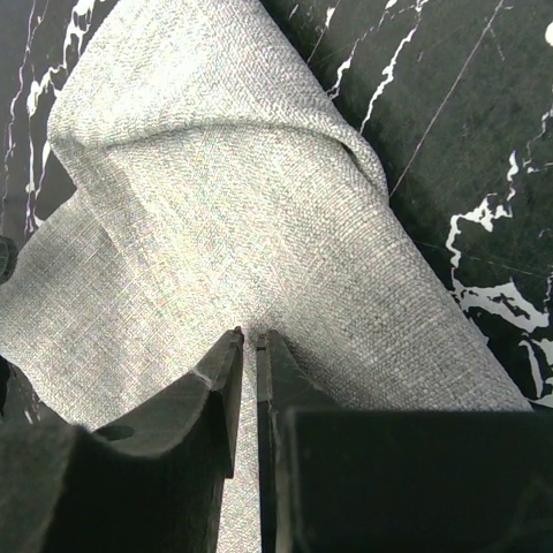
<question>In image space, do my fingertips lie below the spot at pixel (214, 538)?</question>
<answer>no</answer>
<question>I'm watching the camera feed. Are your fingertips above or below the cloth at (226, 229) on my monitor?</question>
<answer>below</answer>
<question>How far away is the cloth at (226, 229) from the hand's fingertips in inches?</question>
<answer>1.3in</answer>
